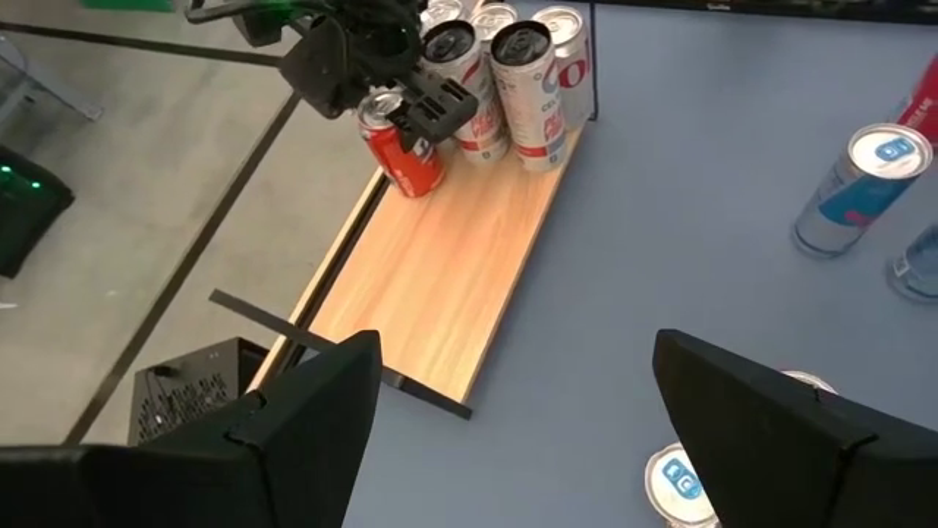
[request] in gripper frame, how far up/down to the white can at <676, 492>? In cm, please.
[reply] down by 17.7 cm
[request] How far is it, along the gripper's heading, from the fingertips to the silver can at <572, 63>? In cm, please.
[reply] about 42.1 cm
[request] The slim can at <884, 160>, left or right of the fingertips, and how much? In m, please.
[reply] right by 0.304 m
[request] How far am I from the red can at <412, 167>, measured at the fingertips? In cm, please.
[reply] about 43.9 cm
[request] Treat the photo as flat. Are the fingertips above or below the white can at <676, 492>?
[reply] above
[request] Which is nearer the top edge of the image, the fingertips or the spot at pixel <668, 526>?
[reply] the fingertips
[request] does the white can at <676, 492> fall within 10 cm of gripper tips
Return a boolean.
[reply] false
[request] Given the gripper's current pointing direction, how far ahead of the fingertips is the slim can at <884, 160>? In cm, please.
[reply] about 27.1 cm
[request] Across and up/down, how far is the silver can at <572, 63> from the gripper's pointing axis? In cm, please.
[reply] right by 8.8 cm / up by 8.7 cm
